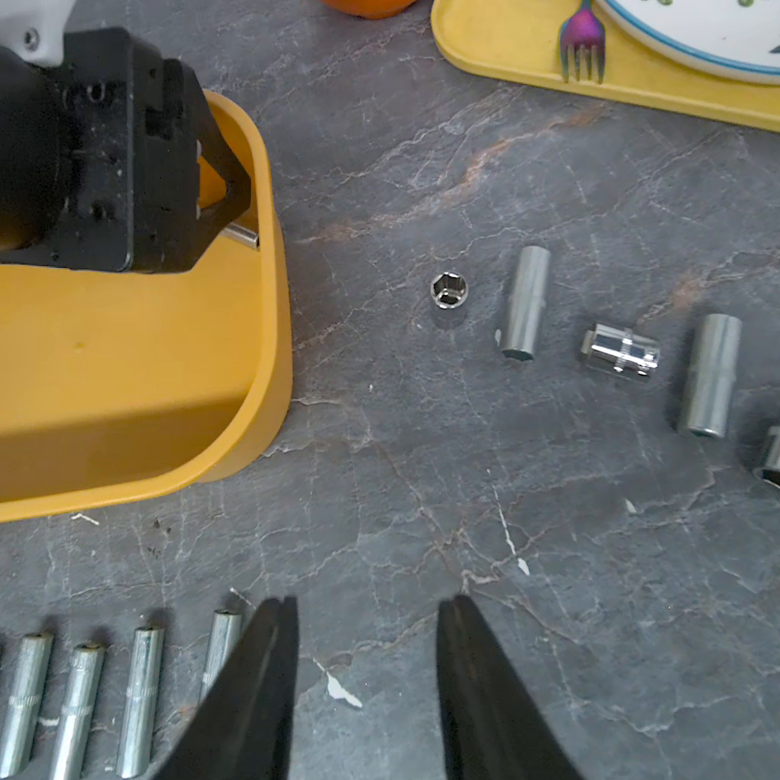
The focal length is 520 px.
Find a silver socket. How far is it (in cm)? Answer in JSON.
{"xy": [719, 335], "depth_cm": 21.0}
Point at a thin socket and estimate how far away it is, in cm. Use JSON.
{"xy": [34, 651], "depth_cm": 21.5}
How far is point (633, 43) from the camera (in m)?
0.273
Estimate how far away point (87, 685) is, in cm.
20.9
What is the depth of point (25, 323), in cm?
27.4
